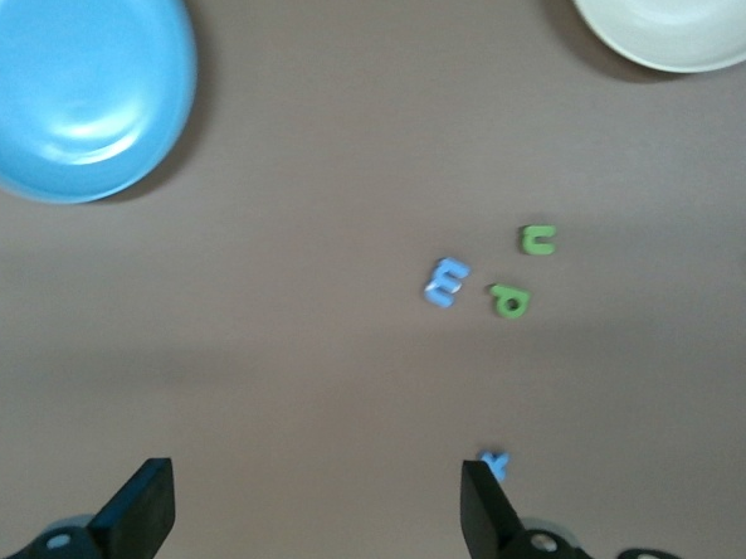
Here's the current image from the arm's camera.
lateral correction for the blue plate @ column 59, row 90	left
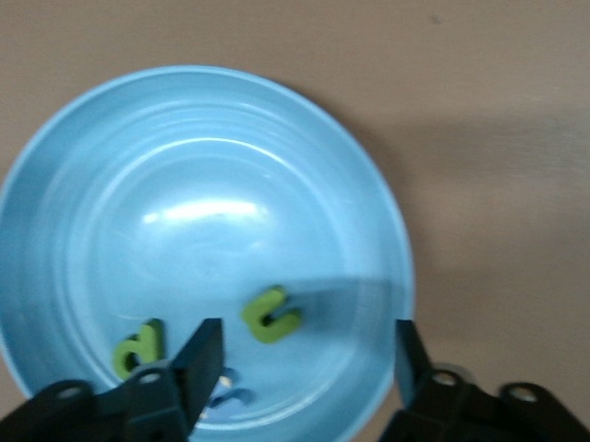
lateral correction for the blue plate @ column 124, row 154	left
